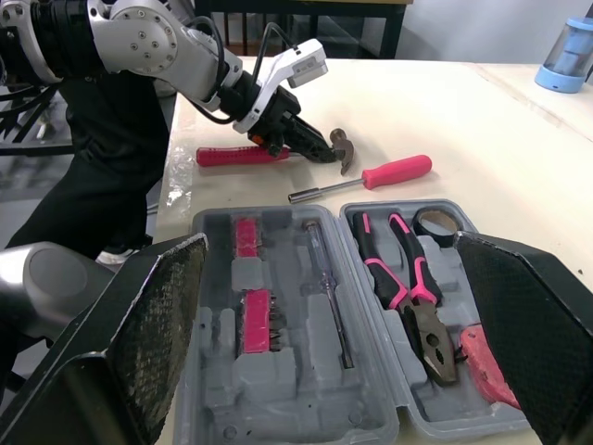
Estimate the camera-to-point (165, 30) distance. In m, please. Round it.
0.31 m

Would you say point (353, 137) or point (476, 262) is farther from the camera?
Point (353, 137)

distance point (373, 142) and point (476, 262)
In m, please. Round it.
0.40 m

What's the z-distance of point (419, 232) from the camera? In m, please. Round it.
0.32 m

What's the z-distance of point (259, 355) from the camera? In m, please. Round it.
0.23 m

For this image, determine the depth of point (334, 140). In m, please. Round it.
0.44 m

